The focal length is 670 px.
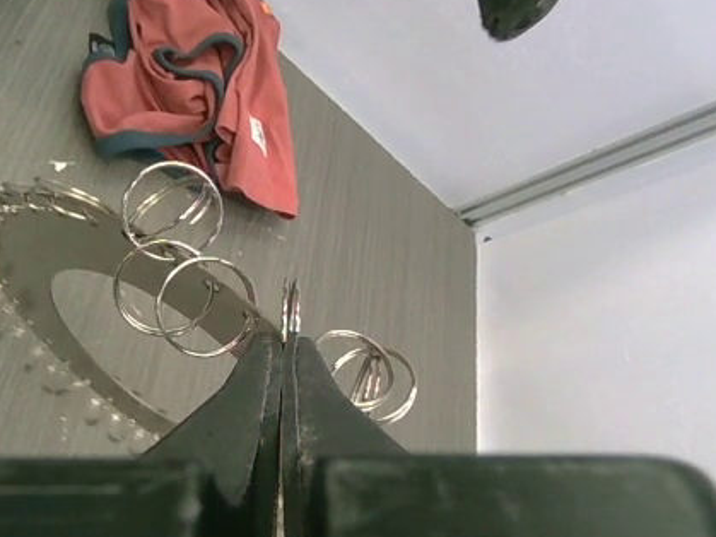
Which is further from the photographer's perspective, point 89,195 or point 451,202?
point 451,202

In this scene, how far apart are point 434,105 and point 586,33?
0.204m

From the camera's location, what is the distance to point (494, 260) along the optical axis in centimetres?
103.0

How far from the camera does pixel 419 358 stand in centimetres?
81.8

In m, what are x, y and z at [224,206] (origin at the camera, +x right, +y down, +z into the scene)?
(-0.128, -0.060, 0.636)

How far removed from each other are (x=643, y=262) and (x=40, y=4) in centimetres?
73.3

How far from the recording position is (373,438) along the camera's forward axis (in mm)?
88

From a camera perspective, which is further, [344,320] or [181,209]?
[344,320]

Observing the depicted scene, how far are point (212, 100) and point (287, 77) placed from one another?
0.733 ft

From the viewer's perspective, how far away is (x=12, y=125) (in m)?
0.484

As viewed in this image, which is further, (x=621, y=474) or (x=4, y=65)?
(x=4, y=65)

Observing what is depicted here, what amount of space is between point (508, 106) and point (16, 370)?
0.702m

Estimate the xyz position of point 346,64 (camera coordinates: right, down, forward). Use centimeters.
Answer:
(-1.7, -26.5, 87.3)

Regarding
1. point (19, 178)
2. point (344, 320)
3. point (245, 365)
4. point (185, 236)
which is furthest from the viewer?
point (344, 320)

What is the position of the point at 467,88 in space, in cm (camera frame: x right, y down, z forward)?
(13.9, -23.2, 88.0)

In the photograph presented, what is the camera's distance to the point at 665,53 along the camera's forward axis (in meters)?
0.827

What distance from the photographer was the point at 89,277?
496 mm

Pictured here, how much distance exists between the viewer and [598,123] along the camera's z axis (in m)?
0.924

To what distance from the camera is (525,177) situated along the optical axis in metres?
1.017

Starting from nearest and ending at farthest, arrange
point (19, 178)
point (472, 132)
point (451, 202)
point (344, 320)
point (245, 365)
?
point (245, 365) < point (19, 178) < point (344, 320) < point (472, 132) < point (451, 202)

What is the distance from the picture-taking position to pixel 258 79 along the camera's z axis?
25.14 inches

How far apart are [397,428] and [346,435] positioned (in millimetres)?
671

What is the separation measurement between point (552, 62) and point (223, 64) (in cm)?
43.7
